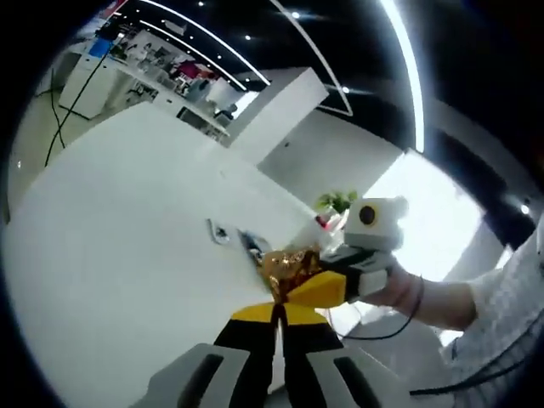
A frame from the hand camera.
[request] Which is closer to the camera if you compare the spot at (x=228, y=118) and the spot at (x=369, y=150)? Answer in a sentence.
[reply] Depth-wise, of the spot at (x=228, y=118) and the spot at (x=369, y=150), the nearer is the spot at (x=369, y=150).
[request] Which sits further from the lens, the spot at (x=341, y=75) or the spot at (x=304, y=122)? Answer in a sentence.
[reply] Ranking the spot at (x=304, y=122) and the spot at (x=341, y=75) by depth, the farther comes out as the spot at (x=304, y=122).
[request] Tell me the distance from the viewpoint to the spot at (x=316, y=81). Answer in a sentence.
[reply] Relative to the camera, the spot at (x=316, y=81) sits at a depth of 2.27 m.
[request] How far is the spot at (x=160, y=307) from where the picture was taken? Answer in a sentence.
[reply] The spot at (x=160, y=307) has a depth from the camera of 0.13 m.
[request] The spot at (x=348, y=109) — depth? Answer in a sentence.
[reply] The estimated depth of the spot at (x=348, y=109) from the camera is 2.50 m.
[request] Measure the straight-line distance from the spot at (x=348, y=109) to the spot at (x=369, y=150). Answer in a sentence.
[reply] From the spot at (x=348, y=109) to the spot at (x=369, y=150) it is 0.84 m.
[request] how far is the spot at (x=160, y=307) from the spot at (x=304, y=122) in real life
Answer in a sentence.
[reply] Going straight from the spot at (x=304, y=122) to the spot at (x=160, y=307) covers 3.90 m.
